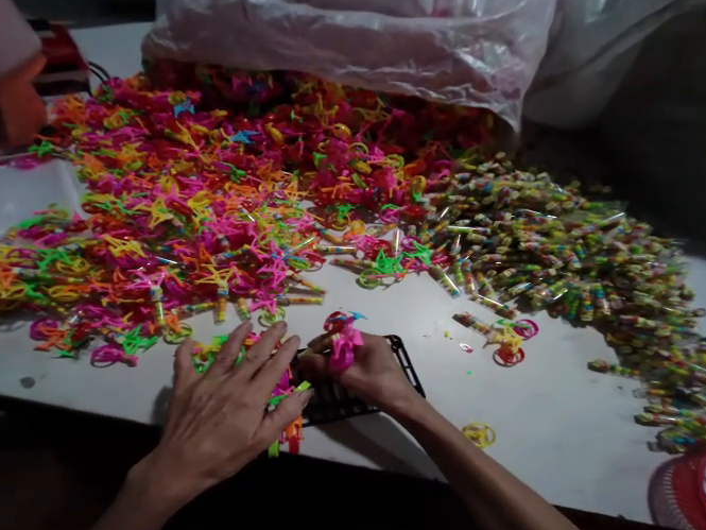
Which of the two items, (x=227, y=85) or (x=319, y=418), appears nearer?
(x=319, y=418)

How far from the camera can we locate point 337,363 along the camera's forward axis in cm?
27.7

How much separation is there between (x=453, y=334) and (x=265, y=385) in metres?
0.253

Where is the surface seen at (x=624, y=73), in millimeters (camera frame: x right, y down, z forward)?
(356, -326, 530)

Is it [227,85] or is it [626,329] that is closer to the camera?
[626,329]

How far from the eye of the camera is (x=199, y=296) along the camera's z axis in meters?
0.399

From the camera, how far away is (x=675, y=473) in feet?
1.049

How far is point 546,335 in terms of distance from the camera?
42.2 cm

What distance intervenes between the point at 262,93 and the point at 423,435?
2.138ft

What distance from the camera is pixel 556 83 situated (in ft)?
1.945

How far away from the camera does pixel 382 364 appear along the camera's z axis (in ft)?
0.900

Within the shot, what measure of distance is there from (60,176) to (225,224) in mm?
321

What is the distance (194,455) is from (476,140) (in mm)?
633

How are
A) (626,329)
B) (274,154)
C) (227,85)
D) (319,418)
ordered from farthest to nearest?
(227,85)
(274,154)
(626,329)
(319,418)

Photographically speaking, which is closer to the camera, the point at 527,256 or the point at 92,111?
the point at 527,256

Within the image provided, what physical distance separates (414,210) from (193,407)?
424 millimetres

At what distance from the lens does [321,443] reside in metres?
0.304

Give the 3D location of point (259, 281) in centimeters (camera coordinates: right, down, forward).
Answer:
(-11.4, 2.9, 40.4)

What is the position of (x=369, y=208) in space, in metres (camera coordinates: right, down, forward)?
(0.023, -0.105, 0.524)

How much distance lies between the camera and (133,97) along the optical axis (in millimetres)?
614

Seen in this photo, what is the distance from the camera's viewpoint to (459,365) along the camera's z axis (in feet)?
1.253

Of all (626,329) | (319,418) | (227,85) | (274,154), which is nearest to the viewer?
(319,418)

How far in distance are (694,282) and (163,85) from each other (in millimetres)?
923
